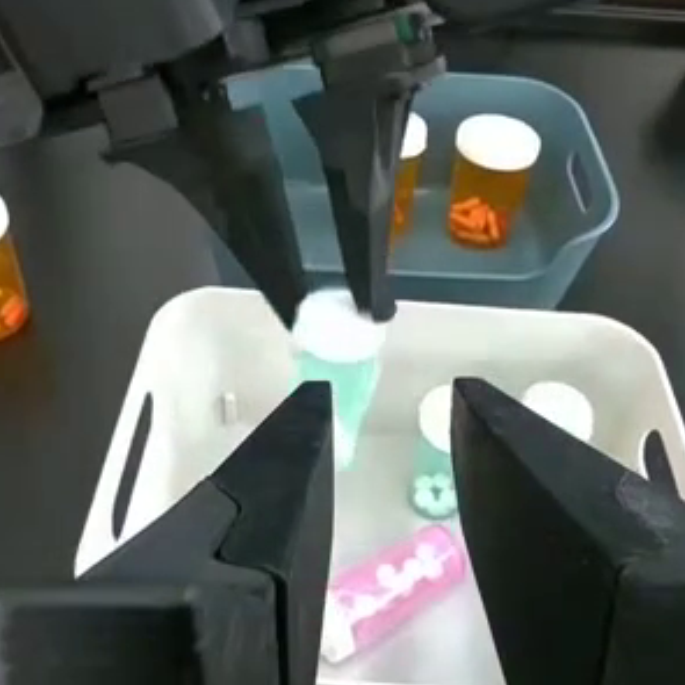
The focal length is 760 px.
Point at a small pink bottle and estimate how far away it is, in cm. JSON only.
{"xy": [409, 577], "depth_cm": 28.3}
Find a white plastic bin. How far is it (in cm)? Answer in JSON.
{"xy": [212, 375], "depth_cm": 32.0}
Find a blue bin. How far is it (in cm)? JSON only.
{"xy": [444, 282], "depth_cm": 35.2}
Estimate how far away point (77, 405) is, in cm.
35.1
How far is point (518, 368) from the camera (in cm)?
30.9
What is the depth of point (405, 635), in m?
0.278
